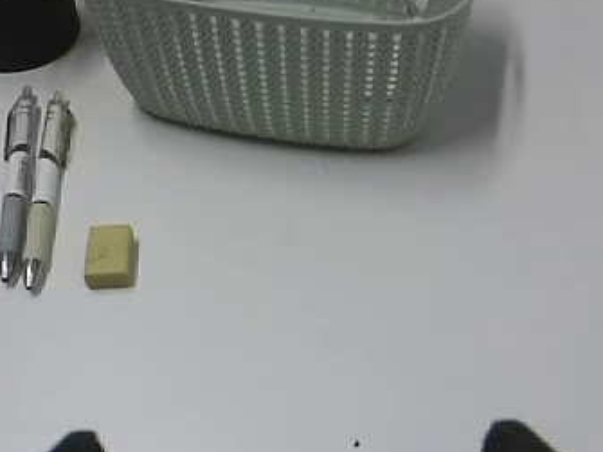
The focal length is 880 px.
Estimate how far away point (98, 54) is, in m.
0.531
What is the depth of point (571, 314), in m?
0.402
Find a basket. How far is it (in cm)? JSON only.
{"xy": [283, 27], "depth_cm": 40.4}
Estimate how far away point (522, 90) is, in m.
0.499
